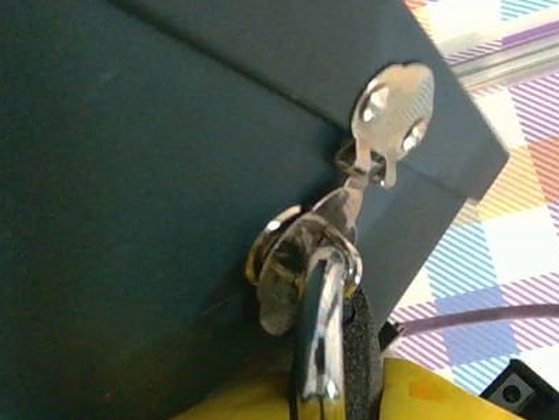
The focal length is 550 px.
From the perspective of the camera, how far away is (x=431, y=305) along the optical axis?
726 mm

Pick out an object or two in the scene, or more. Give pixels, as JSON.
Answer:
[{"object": "ring", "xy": [289, 266]}, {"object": "padlock", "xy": [319, 384]}]

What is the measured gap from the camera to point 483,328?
2.273 ft

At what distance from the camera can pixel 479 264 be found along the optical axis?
0.71 m

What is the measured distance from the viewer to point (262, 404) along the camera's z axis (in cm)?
7.9

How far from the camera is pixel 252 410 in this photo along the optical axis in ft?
0.25

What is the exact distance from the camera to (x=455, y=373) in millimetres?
693

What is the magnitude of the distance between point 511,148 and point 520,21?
0.17 metres

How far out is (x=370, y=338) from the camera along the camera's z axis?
80mm

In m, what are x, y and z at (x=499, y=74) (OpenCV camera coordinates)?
(0.311, -0.192, 0.739)

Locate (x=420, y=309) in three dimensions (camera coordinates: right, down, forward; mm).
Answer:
(192, 135, 730)

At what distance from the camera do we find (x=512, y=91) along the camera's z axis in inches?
29.66
